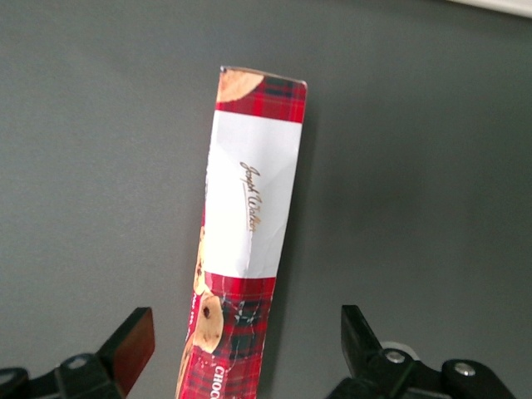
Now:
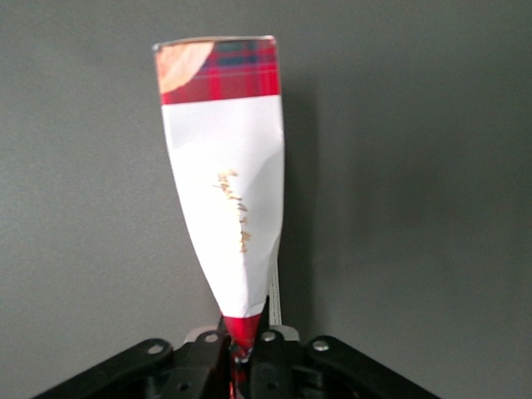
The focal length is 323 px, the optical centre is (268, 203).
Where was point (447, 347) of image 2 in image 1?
[399, 337]
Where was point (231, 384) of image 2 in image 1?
moved
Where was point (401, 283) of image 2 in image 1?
[366, 280]
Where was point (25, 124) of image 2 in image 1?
[51, 117]
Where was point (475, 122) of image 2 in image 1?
[433, 152]
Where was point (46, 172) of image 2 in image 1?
[66, 161]
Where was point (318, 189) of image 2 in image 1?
[304, 196]
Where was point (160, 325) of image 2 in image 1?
[155, 305]
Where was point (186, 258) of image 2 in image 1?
[185, 247]
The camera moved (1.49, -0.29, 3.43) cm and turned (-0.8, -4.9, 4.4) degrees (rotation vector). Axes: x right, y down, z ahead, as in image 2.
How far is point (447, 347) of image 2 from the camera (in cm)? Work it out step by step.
In image 1: (399, 337)
Lens distortion: small
Without the rotation = (399, 337) rotated by (0.8, 4.9, -4.4) degrees = (442, 325)
Disparity in y = 325 - 347 = -22 px
Pixels from centre = 325 - 203 = 122 px
Depth = (focal length × move down - pixels from centre × move ahead) / disparity = (323 × (-0.29) - 122 × 3.43) / (-22) = (-93.67 - 418.46) / (-22) = -512.13 / (-22) = 23.3 cm
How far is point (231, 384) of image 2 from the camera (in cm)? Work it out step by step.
In image 1: it moved, so can't triangulate
Depth ≈ 12.5 cm
